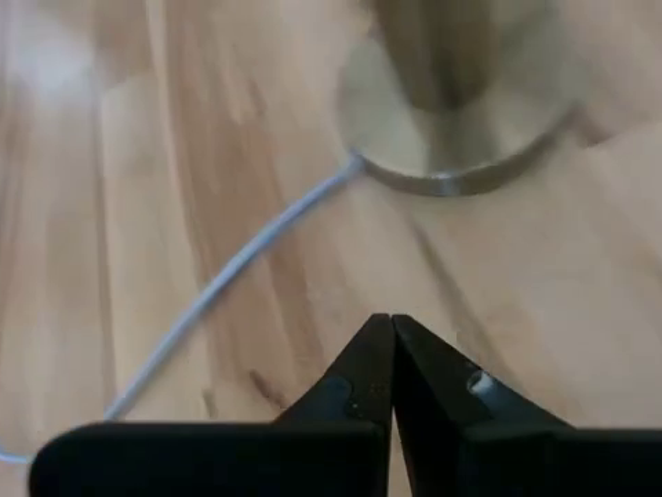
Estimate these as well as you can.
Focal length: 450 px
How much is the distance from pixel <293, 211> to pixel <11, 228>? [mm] ~185 mm.
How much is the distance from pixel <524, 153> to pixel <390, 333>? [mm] ~101 mm.
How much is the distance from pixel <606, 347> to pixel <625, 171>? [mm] ~61 mm.
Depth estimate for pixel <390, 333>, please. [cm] ~9 cm.
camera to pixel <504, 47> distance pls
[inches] ~7 in.
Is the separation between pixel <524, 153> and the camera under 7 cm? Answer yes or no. No.
